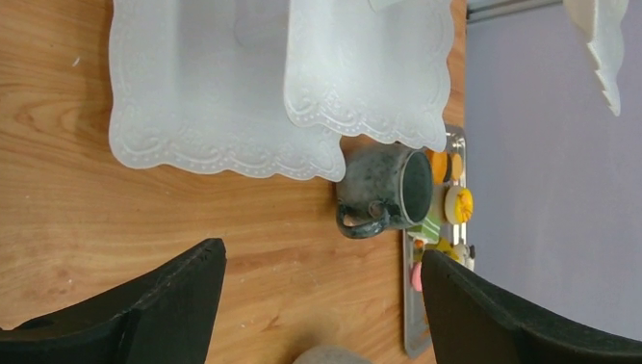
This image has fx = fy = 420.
closer to camera (the spot at pixel (85, 264) vs the spot at pixel (634, 350)): The spot at pixel (634, 350).
nearer the camera, the spot at pixel (512, 265) or the spot at pixel (173, 196): The spot at pixel (173, 196).
depth to the spot at pixel (314, 258): 17.3 inches.
more distant: the spot at pixel (633, 139) or the spot at pixel (495, 46): The spot at pixel (495, 46).
